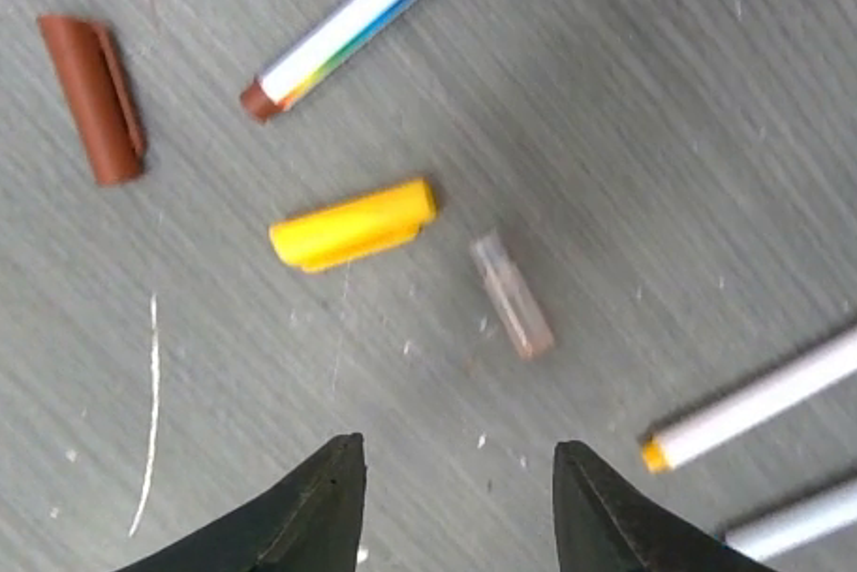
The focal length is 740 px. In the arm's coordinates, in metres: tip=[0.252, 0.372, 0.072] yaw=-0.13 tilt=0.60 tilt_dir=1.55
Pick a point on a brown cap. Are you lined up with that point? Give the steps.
Brown cap: at (83, 51)
Where the gripper would land if it went straight down: (475, 368)
Offset right in the picture ≈ -0.095 m
Offset up in the picture ≈ 0.082 m
Picture right, in the arm's axes = (cos(yaw), sin(yaw)) = (cos(-0.13), sin(-0.13)) = (0.992, -0.130)
Picture up, in the arm's axes = (-sin(yaw), cos(yaw)) = (0.130, 0.992)
Move = offset right × picture right + offset up × picture up = -0.095 × (0.992, -0.130) + 0.082 × (0.130, 0.992) = (-0.084, 0.094) m
Target = tip + move = (0.252, 0.372) + (-0.084, 0.094) = (0.168, 0.466) m
Length of the move = √((-0.084)² + 0.094²) = 0.126 m
Lined up (within 0.02 m)? 0.126 ≥ 0.02, so no
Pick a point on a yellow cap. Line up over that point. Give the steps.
Yellow cap: at (361, 226)
Where the gripper would land if it went straight down: (475, 368)
Offset right in the picture ≈ -0.028 m
Offset up in the picture ≈ 0.040 m
Picture right, in the arm's axes = (cos(yaw), sin(yaw)) = (cos(-0.13), sin(-0.13)) = (0.992, -0.130)
Picture up, in the arm's axes = (-sin(yaw), cos(yaw)) = (0.130, 0.992)
Move = offset right × picture right + offset up × picture up = -0.028 × (0.992, -0.130) + 0.040 × (0.130, 0.992) = (-0.023, 0.043) m
Target = tip + move = (0.252, 0.372) + (-0.023, 0.043) = (0.229, 0.415) m
Length of the move = √((-0.023)² + 0.043²) = 0.049 m
Lined up to begin with (within 0.02 m)? 0.049 ≥ 0.02, so no
